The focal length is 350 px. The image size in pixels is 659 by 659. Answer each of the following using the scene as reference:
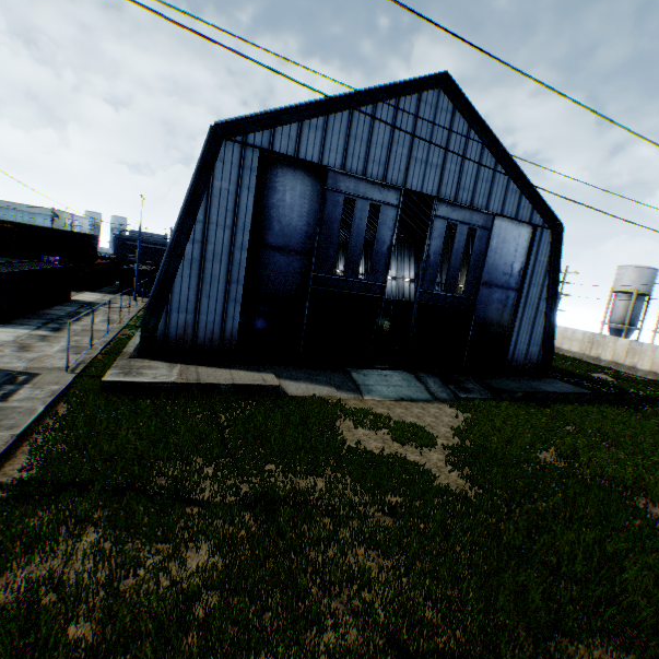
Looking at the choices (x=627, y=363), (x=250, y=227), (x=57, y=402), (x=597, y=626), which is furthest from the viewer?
(x=627, y=363)

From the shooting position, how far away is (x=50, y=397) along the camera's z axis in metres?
12.3

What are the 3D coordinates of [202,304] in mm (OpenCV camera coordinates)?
(-6219, -1271, 17124)

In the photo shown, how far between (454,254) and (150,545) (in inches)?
806

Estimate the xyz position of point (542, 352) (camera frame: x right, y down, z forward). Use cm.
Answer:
(1598, 166, 2626)

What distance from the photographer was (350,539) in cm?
812

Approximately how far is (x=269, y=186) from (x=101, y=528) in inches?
606

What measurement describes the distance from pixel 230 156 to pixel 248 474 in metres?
13.9

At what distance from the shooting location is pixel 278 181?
695 inches

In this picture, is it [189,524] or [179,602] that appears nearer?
[179,602]

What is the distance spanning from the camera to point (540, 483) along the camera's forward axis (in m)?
11.6

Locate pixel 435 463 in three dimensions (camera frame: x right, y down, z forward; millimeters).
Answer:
(3664, 4622, 12205)

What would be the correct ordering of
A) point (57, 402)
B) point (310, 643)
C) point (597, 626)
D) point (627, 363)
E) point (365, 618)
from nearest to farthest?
point (310, 643) → point (365, 618) → point (597, 626) → point (57, 402) → point (627, 363)

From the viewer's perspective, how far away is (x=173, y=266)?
16.3 m

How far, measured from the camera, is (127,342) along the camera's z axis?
20.4 metres

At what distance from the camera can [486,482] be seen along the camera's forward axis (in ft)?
36.1

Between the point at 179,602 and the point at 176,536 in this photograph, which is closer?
the point at 179,602

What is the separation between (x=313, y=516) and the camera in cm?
823

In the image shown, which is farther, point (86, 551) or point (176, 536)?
point (176, 536)

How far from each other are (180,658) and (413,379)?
56.3ft

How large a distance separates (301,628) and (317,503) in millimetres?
2878

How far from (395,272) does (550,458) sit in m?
34.0

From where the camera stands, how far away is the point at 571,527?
9196mm
